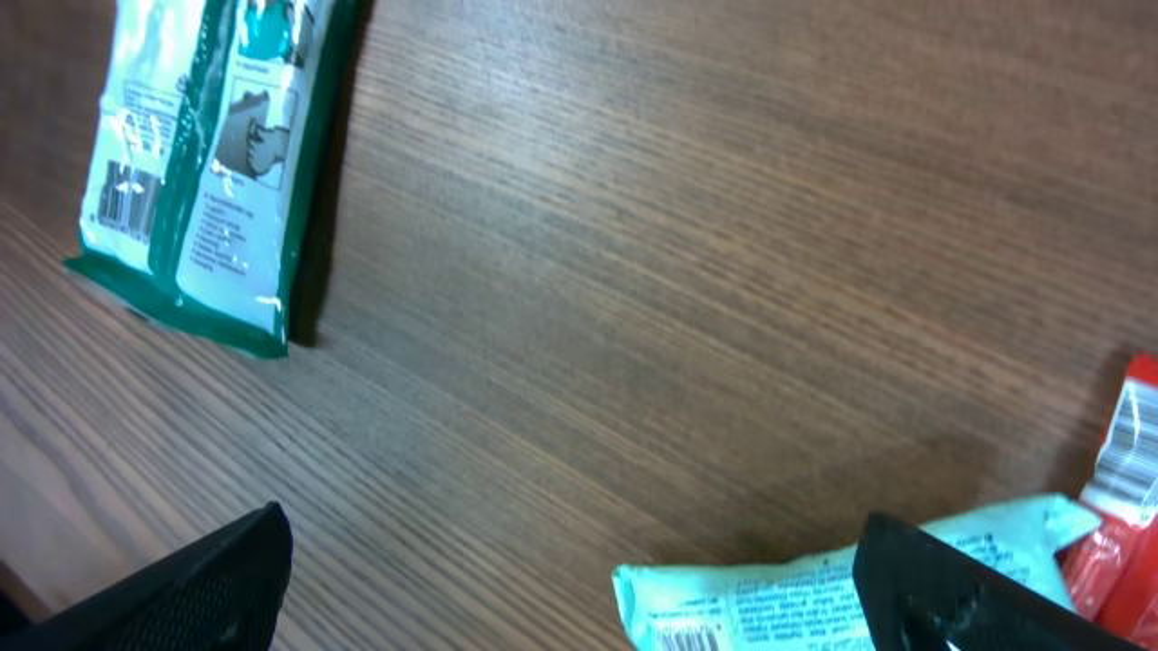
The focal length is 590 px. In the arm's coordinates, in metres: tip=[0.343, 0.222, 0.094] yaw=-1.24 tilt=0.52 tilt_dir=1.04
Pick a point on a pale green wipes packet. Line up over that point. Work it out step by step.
Pale green wipes packet: pixel (746, 606)
Spot straight below the gripper: (685, 417)
Gap right in the picture ≈ 0.022 m
Gap up in the picture ≈ -0.047 m
Picture right, in the arm's axes = (cos(yaw), sin(yaw)) = (cos(-1.24), sin(-1.24)) = (0.325, -0.946)
Picture up, in the arm's axes = (-sin(yaw), cos(yaw)) = (0.946, 0.325)
Move = gap right · picture right + gap up · picture up = 0.022 · (0.325, -0.946) + (-0.047) · (0.946, 0.325) = (-0.037, -0.036) m
Goal = tip + move = (0.343, 0.222) + (-0.037, -0.036) = (0.306, 0.186) m
Length of the move = √((-0.037)² + (-0.036)²) = 0.052 m
Lined up before moving (within 0.02 m)? 0.052 ≥ 0.02, so no
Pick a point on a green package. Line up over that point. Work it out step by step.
Green package: pixel (227, 66)
Spot straight below the gripper: (685, 417)
Gap right in the picture ≈ -0.198 m
Gap up in the picture ≈ 0.138 m
Picture right, in the arm's axes = (cos(yaw), sin(yaw)) = (cos(-1.24), sin(-1.24)) = (0.325, -0.946)
Picture up, in the arm's axes = (-sin(yaw), cos(yaw)) = (0.946, 0.325)
Move = gap right · picture right + gap up · picture up = -0.198 · (0.325, -0.946) + 0.138 · (0.946, 0.325) = (0.066, 0.232) m
Goal = tip + move = (0.343, 0.222) + (0.066, 0.232) = (0.409, 0.454) m
Length of the move = √(0.066² + 0.232²) = 0.241 m
Lined up before moving (within 0.02 m)? 0.241 ≥ 0.02, so no
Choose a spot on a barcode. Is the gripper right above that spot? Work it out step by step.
Barcode: pixel (131, 188)
Spot straight below the gripper: (685, 417)
Gap right in the picture ≈ -0.255 m
Gap up in the picture ≈ 0.088 m
Picture right, in the arm's axes = (cos(yaw), sin(yaw)) = (cos(-1.24), sin(-1.24)) = (0.325, -0.946)
Picture up, in the arm's axes = (-sin(yaw), cos(yaw)) = (0.946, 0.325)
Move = gap right · picture right + gap up · picture up = -0.255 · (0.325, -0.946) + 0.088 · (0.946, 0.325) = (0.000, 0.270) m
Goal = tip + move = (0.343, 0.222) + (0.000, 0.270) = (0.343, 0.492) m
Length of the move = √(0.000² + 0.270²) = 0.270 m
Lined up (within 0.02 m)? 0.270 ≥ 0.02, so no
